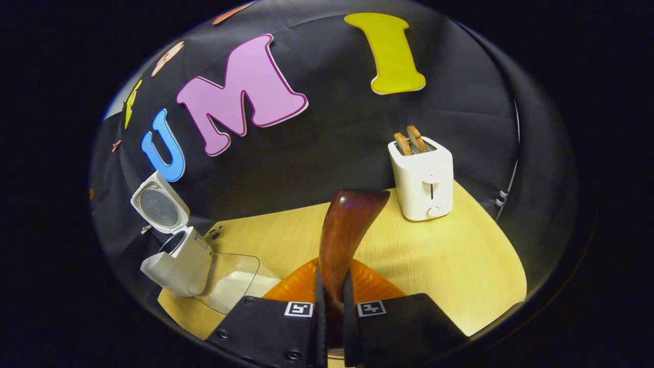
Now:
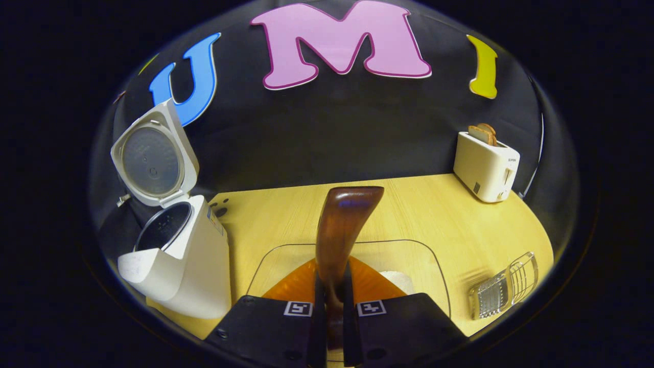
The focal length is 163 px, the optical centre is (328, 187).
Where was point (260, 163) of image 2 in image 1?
[231, 200]
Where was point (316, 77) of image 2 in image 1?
[230, 142]
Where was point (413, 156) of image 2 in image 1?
[338, 180]
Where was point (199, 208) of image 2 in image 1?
[189, 234]
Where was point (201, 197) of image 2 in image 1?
[191, 227]
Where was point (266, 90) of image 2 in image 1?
[210, 156]
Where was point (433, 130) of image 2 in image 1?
[345, 152]
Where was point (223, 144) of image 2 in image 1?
[204, 190]
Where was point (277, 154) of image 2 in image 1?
[237, 194]
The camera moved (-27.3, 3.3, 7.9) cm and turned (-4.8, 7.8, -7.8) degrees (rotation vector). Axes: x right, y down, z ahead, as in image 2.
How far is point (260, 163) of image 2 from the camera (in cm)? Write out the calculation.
Same point in image 1: (231, 200)
Lens distortion: too large to triangulate
Estimated depth ~ 44.2 cm
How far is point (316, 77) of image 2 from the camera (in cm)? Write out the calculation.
Same point in image 1: (230, 142)
Lens distortion: too large to triangulate
Estimated depth ~ 25.3 cm
